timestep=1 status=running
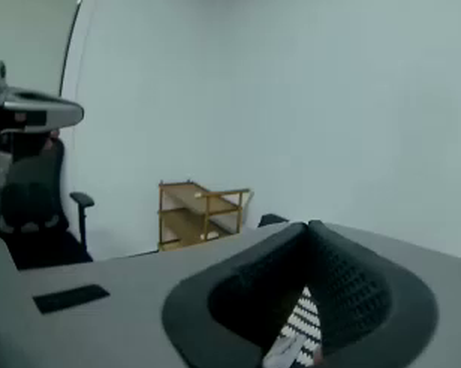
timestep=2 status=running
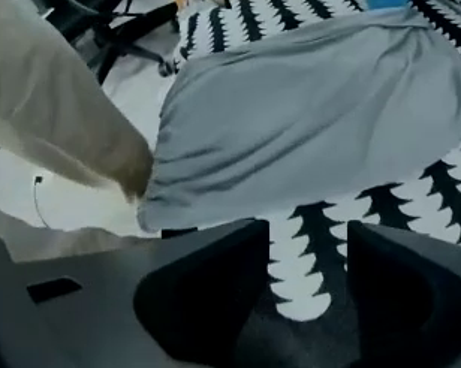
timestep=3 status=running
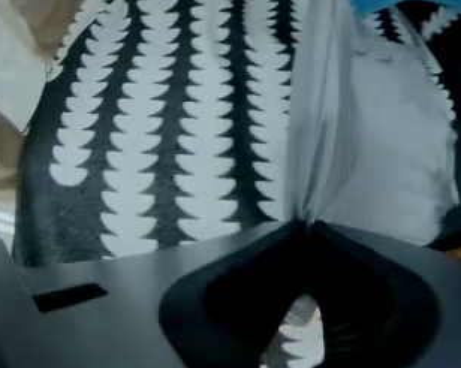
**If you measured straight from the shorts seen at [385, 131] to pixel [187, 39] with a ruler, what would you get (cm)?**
about 24 centimetres

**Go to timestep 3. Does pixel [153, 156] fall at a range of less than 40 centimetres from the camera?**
yep

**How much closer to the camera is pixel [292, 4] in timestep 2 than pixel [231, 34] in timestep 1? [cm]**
135 centimetres

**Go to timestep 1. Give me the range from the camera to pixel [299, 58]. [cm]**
about 117 centimetres

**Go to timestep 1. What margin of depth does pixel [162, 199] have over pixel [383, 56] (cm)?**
about 129 centimetres

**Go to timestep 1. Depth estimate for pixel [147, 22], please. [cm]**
about 162 centimetres

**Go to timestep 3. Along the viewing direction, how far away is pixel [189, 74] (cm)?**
about 22 centimetres

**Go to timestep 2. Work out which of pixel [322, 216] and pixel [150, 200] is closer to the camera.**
pixel [322, 216]

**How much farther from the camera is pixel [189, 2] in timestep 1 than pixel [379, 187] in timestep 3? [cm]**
149 centimetres

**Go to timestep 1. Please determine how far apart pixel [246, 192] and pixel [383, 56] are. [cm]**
about 124 centimetres

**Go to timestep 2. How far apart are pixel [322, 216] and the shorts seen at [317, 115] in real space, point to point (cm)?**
about 12 centimetres

